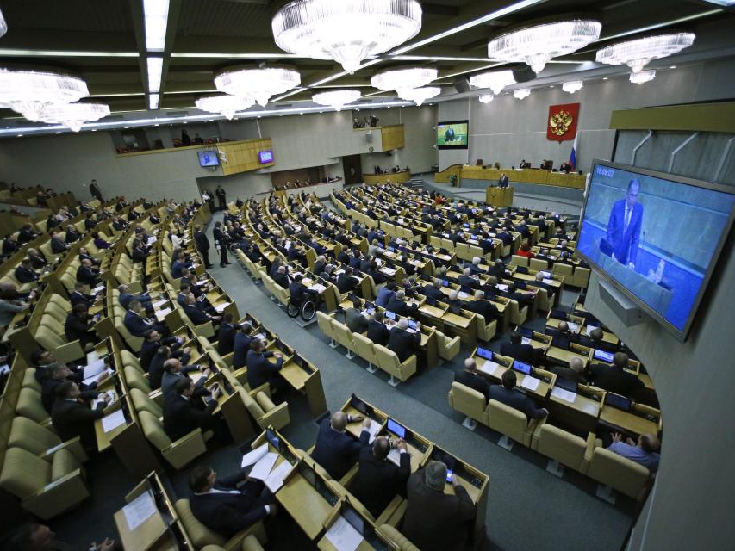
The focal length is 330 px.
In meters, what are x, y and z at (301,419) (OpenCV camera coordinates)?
(-1.00, 2.18, 5.01)

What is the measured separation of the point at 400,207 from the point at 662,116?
41.0 ft

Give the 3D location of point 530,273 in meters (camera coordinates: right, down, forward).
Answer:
(4.04, -0.06, 8.22)

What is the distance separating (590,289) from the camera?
463cm

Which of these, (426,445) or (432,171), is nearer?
(426,445)

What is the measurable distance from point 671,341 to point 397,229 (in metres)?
9.62

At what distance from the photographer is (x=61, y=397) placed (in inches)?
164

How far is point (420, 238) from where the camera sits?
11.5 meters

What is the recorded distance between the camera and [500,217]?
1185cm

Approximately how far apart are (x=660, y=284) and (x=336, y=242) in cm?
924

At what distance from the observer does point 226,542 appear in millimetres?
3023

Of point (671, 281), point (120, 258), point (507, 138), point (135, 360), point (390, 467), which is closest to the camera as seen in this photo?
point (671, 281)

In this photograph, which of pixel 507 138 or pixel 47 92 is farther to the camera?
pixel 507 138

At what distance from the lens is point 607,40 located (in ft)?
23.5

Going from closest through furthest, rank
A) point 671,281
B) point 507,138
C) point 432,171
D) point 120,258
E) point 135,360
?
point 671,281 < point 135,360 < point 120,258 < point 507,138 < point 432,171

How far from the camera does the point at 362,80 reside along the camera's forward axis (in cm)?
999

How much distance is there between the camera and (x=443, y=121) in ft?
72.9

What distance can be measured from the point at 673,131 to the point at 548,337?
11.2 feet

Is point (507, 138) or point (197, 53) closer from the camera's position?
point (197, 53)

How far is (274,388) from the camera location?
5171 millimetres

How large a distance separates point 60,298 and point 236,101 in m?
6.05

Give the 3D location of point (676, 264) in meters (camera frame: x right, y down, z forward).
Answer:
(2.32, -0.08, 2.49)

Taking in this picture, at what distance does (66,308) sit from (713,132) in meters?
10.8
